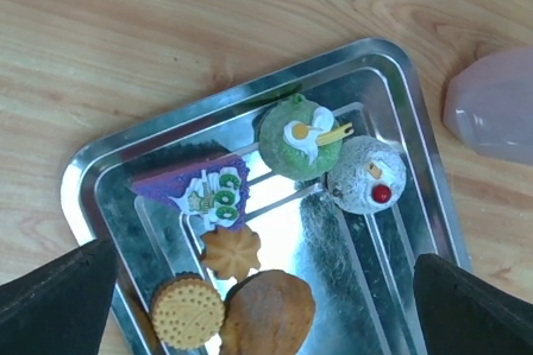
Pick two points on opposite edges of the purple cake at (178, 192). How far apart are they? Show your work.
True size ~ 6.8 cm
Endpoints: (135, 192), (248, 192)
Size in the image = 248 - 135 = 113 px
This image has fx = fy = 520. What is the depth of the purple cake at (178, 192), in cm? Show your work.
Distance = focal length * true size / size in the image = 520 * 6.8 / 113 = 31.3 cm
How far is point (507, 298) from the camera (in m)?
0.105
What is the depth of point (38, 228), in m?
0.319
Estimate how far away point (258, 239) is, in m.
0.358
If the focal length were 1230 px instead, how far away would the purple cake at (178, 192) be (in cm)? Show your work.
Distance = focal length * true size / size in the image = 1230 * 6.8 / 113 = 74.0 cm
